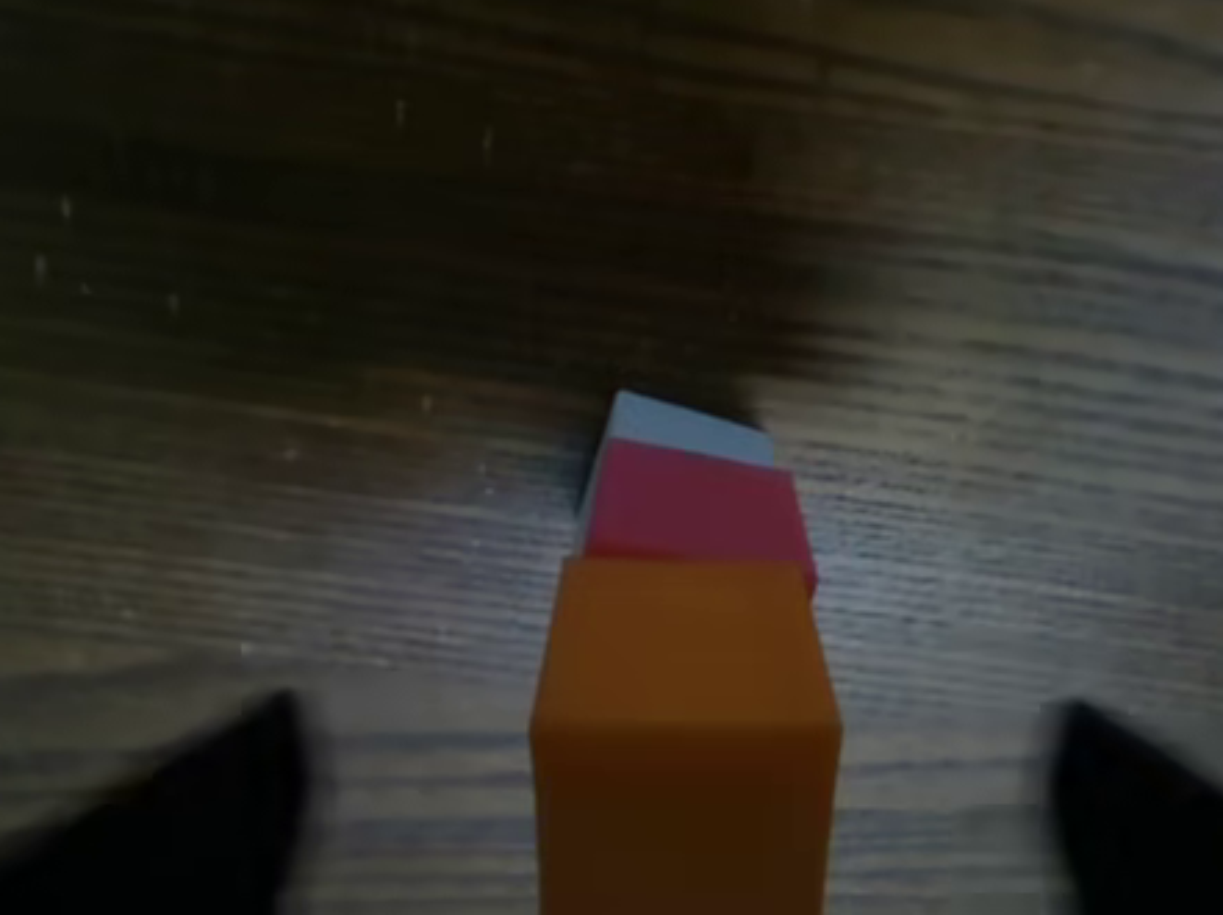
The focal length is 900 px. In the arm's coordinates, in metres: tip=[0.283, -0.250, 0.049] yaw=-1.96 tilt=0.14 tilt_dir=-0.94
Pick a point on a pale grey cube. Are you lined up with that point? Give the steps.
Pale grey cube: pixel (686, 431)
Spot straight below the gripper: (667, 750)
Offset right in the image ≈ 0.003 m
Offset up in the image ≈ 0.016 m
Image right, in the arm's axes = (cos(yaw), sin(yaw)) = (cos(-1.96), sin(-1.96)) = (-0.379, -0.925)
Image up, in the arm's axes = (-sin(yaw), cos(yaw)) = (0.925, -0.379)
Move = offset right × image right + offset up × image up = 0.003 × (-0.379, -0.925) + 0.016 × (0.925, -0.379) = (0.014, -0.009) m
Goal = tip + move = (0.283, -0.250) + (0.014, -0.009) = (0.297, -0.259) m
Length of the move = √(0.014² + (-0.009)²) = 0.017 m
Lined up (within 0.02 m)? 0.017 < 0.02, so yes
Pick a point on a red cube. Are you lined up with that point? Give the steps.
Red cube: pixel (700, 508)
Spot straight below the gripper: (667, 750)
Offset right in the image ≈ 0.004 m
Offset up in the image ≈ 0.018 m
Image right, in the arm's axes = (cos(yaw), sin(yaw)) = (cos(-1.96), sin(-1.96)) = (-0.379, -0.925)
Image up, in the arm's axes = (-sin(yaw), cos(yaw)) = (0.925, -0.379)
Move = offset right × image right + offset up × image up = 0.004 × (-0.379, -0.925) + 0.018 × (0.925, -0.379) = (0.015, -0.011) m
Goal = tip + move = (0.283, -0.250) + (0.015, -0.011) = (0.298, -0.261) m
Length of the move = √(0.015² + (-0.011)²) = 0.019 m
Lined up (within 0.02 m)? 0.019 < 0.02, so yes
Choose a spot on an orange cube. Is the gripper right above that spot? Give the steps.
Orange cube: pixel (686, 722)
Spot straight below the gripper: (667, 750)
Offset right in the image ≈ 0.002 m
Offset up in the image ≈ 0.017 m
Image right, in the arm's axes = (cos(yaw), sin(yaw)) = (cos(-1.96), sin(-1.96)) = (-0.379, -0.925)
Image up, in the arm's axes = (-sin(yaw), cos(yaw)) = (0.925, -0.379)
Move = offset right × image right + offset up × image up = 0.002 × (-0.379, -0.925) + 0.017 × (0.925, -0.379) = (0.015, -0.008) m
Goal = tip + move = (0.283, -0.250) + (0.015, -0.008) = (0.298, -0.258) m
Length of the move = √(0.015² + (-0.008)²) = 0.017 m
Lined up (within 0.02 m)? 0.017 < 0.02, so yes
